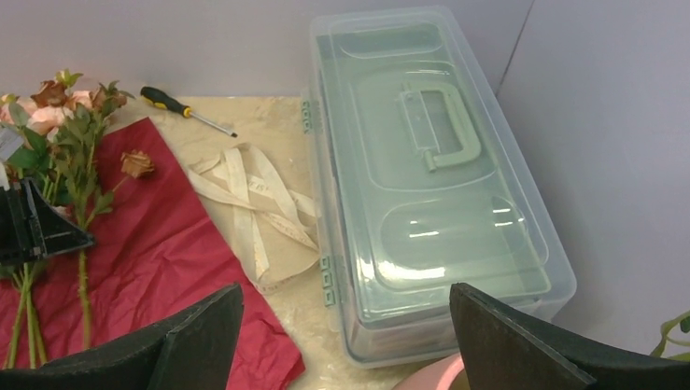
I need to know which is nearer the camera, the point at (x=653, y=63) or the point at (x=352, y=76).
point at (x=653, y=63)
Which is nearest the camera out of the point at (x=150, y=285) and the point at (x=426, y=65)?
point at (x=426, y=65)
Which is farther from the spot the photo was taken from, the point at (x=279, y=360) or the point at (x=532, y=153)?
point at (x=532, y=153)
does the camera sit more than 8.7 inches from the point at (x=436, y=20)
Reply YES or NO.
YES
